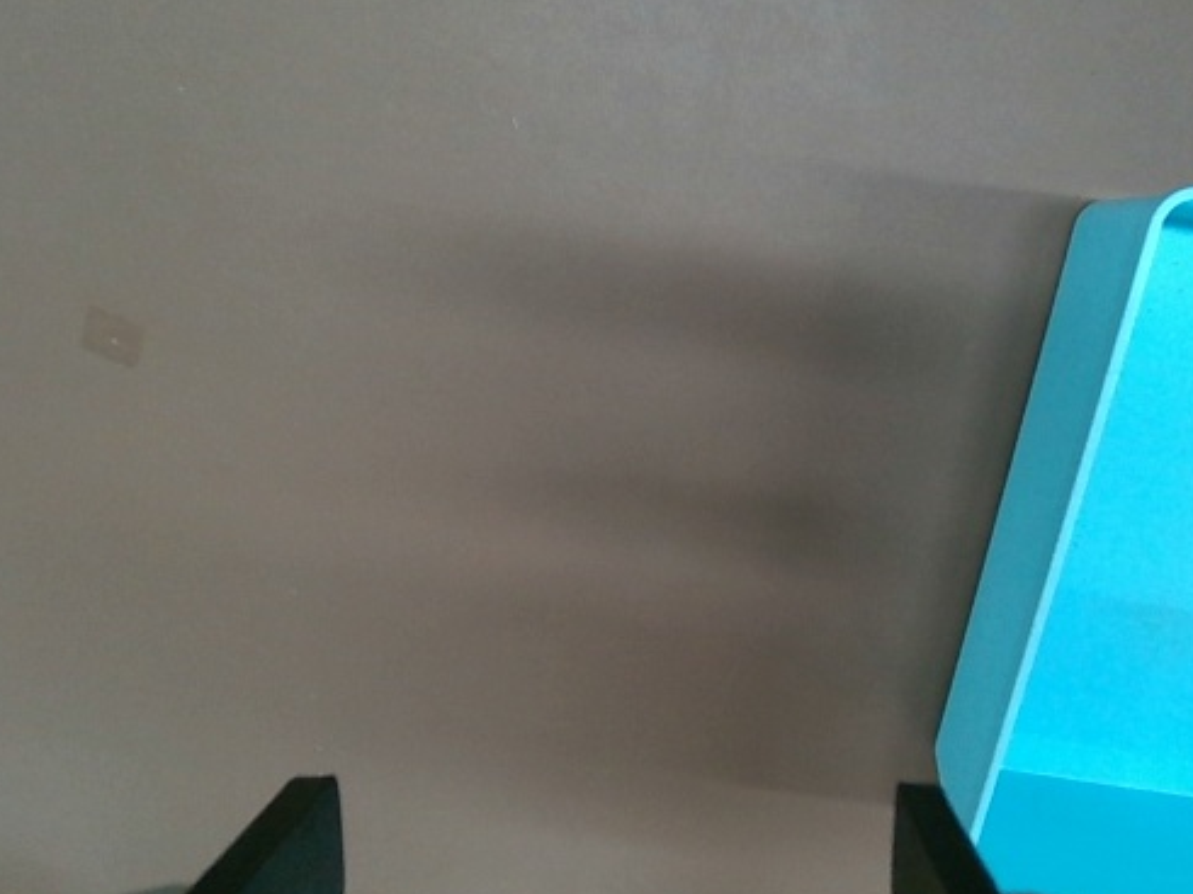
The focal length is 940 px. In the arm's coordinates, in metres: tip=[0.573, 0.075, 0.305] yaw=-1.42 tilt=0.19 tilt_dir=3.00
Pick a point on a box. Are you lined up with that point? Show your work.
Box: at (1048, 511)
Spot straight below the gripper: (693, 404)
Error right in the image ≈ 0.149 m
Error up in the image ≈ -0.027 m
Image right, in the arm's axes = (cos(yaw), sin(yaw)) = (cos(-1.42), sin(-1.42)) = (0.150, -0.989)
Image up, in the arm's axes = (-sin(yaw), cos(yaw)) = (0.989, 0.150)
Move = error right × image right + error up × image up = 0.149 × (0.150, -0.989) + (-0.027) × (0.989, 0.150) = (-0.004, -0.151) m
New position = tip + move = (0.573, 0.075) + (-0.004, -0.151) = (0.569, -0.076) m
Length of the move = √((-0.004)² + (-0.151)²) = 0.151 m
Lined up (within 0.02 m)? 0.151 ≥ 0.02, so no
